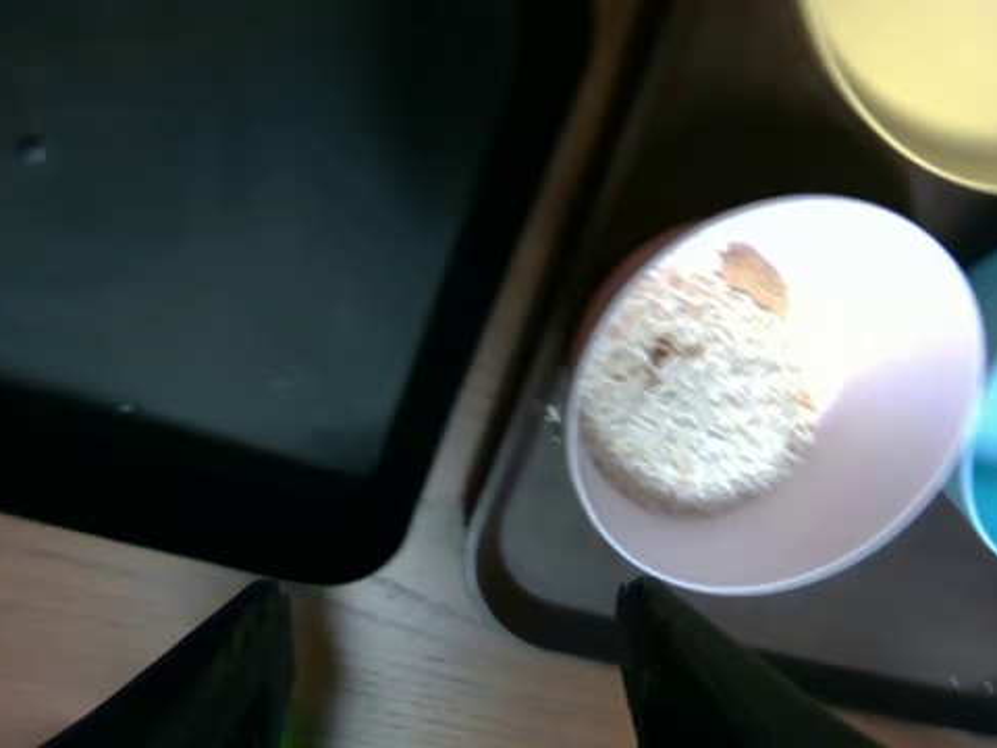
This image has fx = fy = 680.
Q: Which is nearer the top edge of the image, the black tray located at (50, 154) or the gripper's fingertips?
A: The black tray located at (50, 154) is closer to the top edge than the gripper's fingertips.
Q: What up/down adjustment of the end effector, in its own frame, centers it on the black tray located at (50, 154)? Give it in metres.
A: The TCP, moving up or down in gripper coordinates to center on the black tray located at (50, 154), needs to go 0.045 metres up.
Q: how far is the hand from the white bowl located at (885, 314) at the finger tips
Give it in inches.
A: Around 7.3 inches to the white bowl located at (885, 314).
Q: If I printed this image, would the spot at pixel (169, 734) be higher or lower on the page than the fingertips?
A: In the image, the spot at pixel (169, 734) appears lower than the fingertips.
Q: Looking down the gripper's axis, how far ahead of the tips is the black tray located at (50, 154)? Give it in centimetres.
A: That'd be 13.1 centimetres.
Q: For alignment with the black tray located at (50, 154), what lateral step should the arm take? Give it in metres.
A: My estimate is 0.115 metres to the left.
